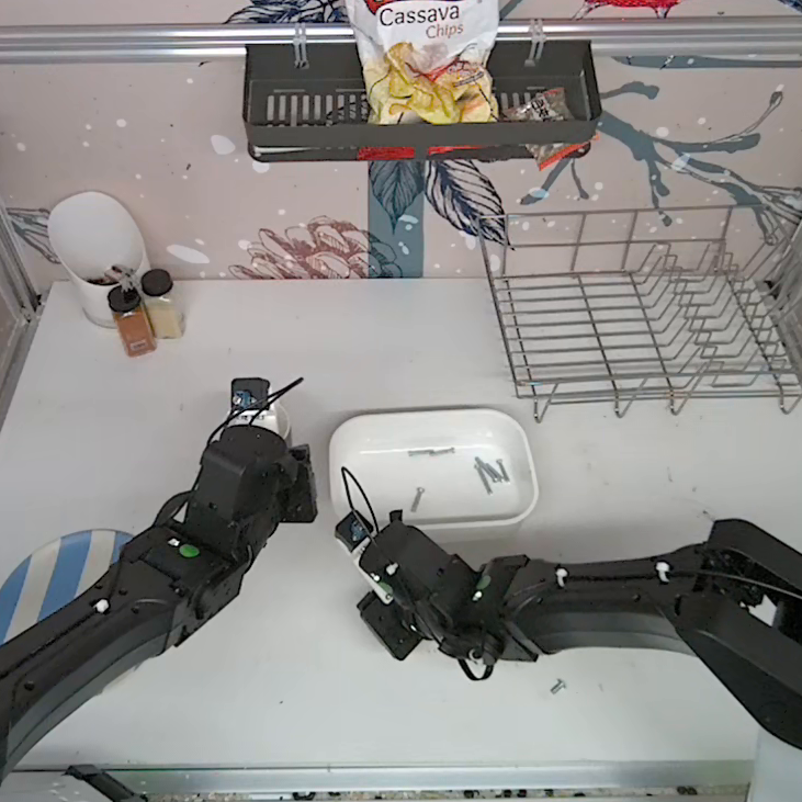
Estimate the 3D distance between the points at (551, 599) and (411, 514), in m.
0.382
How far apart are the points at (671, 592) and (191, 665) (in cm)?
55.7
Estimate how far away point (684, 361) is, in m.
1.083
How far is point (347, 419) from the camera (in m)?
1.007
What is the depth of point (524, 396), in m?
1.080
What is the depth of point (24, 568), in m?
0.940
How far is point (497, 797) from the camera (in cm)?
80.9
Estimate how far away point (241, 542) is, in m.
0.654
